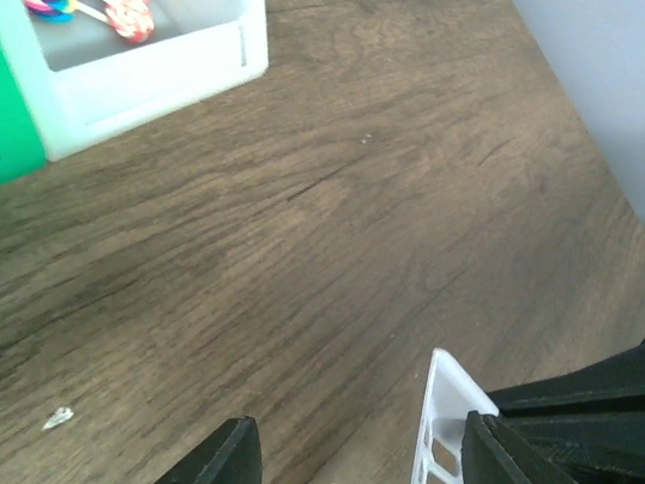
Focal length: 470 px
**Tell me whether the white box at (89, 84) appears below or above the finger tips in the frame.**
In the frame, the white box at (89, 84) is above the finger tips.

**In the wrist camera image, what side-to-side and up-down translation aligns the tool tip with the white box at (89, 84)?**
Translate 103 mm to the left and 63 mm up.

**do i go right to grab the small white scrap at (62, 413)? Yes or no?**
no

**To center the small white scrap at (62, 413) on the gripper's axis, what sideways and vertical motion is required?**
To center the small white scrap at (62, 413) on the tool axis, the gripper moves 115 mm to the left and 52 mm down.

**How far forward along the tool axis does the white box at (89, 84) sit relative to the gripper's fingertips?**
Estimated 118 mm.

